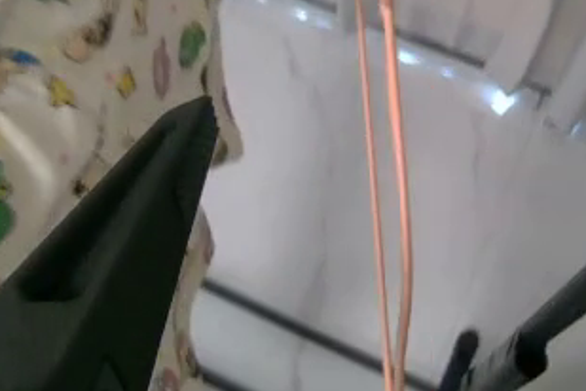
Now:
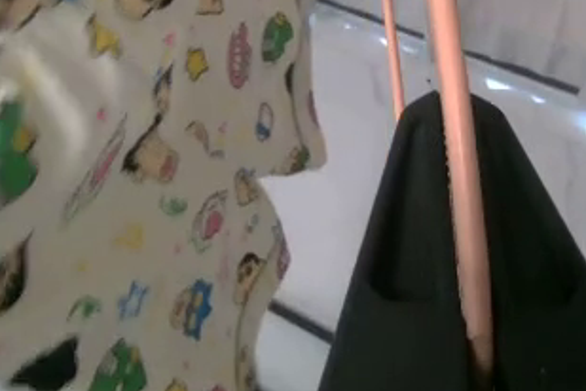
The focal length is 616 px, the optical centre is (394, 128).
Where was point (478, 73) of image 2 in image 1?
[391, 46]
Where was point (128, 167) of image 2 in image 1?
[77, 190]
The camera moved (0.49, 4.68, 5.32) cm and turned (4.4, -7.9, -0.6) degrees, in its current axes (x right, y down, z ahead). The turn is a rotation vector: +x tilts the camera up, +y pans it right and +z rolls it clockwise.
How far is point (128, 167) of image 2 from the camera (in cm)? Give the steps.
Same point in image 1: (77, 190)
Lens distortion: small
With the camera's turn undone = (77, 190) rotated by (-4.4, 7.9, 0.6) degrees = (175, 231)
Shift in y = 231 - 167 = 64 px
Pixels from centre = 231 - 128 = 103 px
Depth = (focal length * move down - pixels from centre * move ahead) / shift = (616 * 4.68 - 103 * 5.32) / 64 = (2882.88 - 547.96) / 64 = 2334.92 / 64 = 36.5 cm
